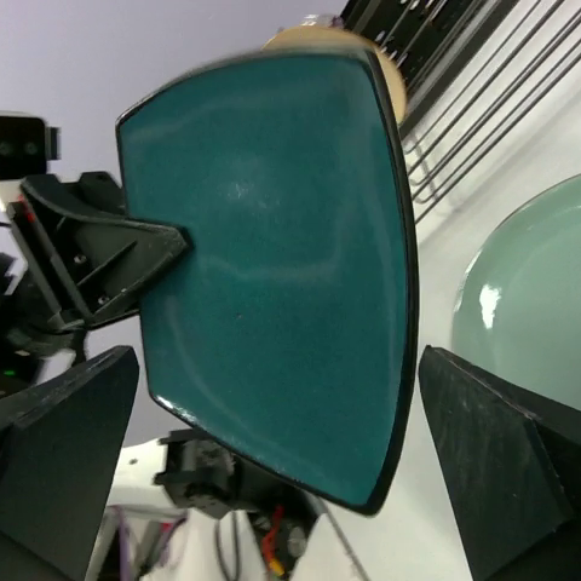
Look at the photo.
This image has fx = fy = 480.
Q: lateral offset of the pale green plate @ (x=561, y=314) from the end effector's fingertips.
A. left by 19.6 cm
B. right by 19.6 cm
B
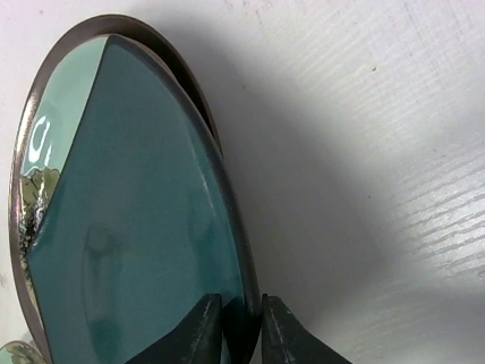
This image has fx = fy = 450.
Q: lateral offset of the round dark-rimmed plate @ (x=125, y=223) from the end effector's fingertips.
A. right by 5.8 cm
B. left by 5.8 cm
B
